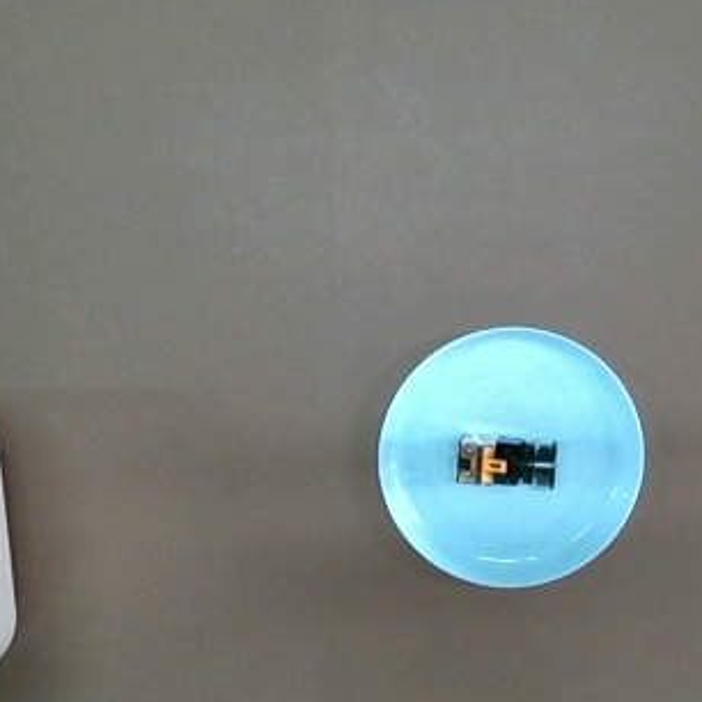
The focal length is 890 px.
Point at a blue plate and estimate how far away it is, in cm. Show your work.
Position in the image: (531, 384)
Endpoints: (379, 457), (643, 457)
Size in the image = 643 − 379 = 264 px
Real size ≈ 18.4 cm
Depth = focal length × real size / size in the image = 890 × 18.4 / 264 = 62.0 cm
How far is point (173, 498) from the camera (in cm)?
63.3
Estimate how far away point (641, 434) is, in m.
0.62
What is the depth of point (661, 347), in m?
0.63
